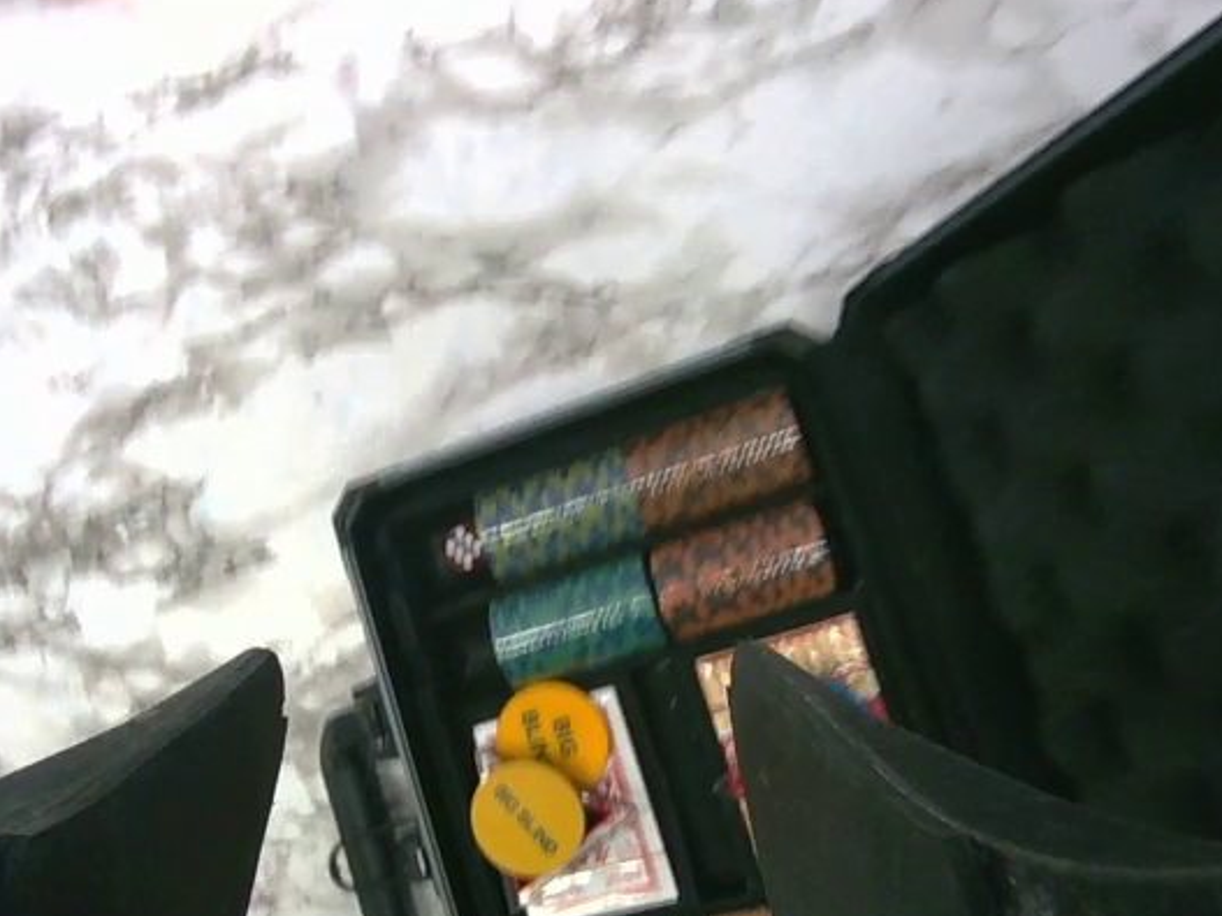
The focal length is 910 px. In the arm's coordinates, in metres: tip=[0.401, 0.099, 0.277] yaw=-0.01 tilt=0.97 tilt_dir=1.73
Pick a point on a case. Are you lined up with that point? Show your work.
Case: pixel (1035, 404)
Going straight down, the gripper lands at: (672, 639)
Error right in the image ≈ 0.124 m
Error up in the image ≈ 0.073 m
Image right, in the arm's axes = (cos(yaw), sin(yaw)) = (cos(-0.01), sin(-0.01)) = (1.000, -0.010)
Image up, in the arm's axes = (-sin(yaw), cos(yaw)) = (0.010, 1.000)
Move = error right × image right + error up × image up = 0.124 × (1.000, -0.010) + 0.073 × (0.010, 1.000) = (0.125, 0.072) m
Goal = tip + move = (0.401, 0.099) + (0.125, 0.072) = (0.526, 0.171) m
Length of the move = √(0.125² + 0.072²) = 0.144 m
Lined up (within 0.02 m)? 0.144 ≥ 0.02, so no
